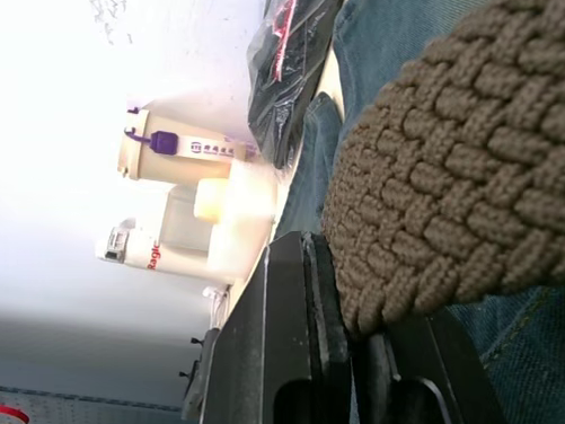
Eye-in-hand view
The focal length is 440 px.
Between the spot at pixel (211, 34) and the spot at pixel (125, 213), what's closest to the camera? The spot at pixel (211, 34).
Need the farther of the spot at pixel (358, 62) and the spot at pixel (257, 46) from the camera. The spot at pixel (257, 46).
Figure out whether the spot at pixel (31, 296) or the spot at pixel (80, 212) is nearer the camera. The spot at pixel (80, 212).
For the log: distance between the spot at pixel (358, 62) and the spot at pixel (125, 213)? 552 millimetres.
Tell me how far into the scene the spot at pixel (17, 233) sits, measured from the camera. 815 millimetres.
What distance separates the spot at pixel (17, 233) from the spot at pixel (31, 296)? 167 millimetres.
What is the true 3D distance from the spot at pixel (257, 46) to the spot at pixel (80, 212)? 450 millimetres.
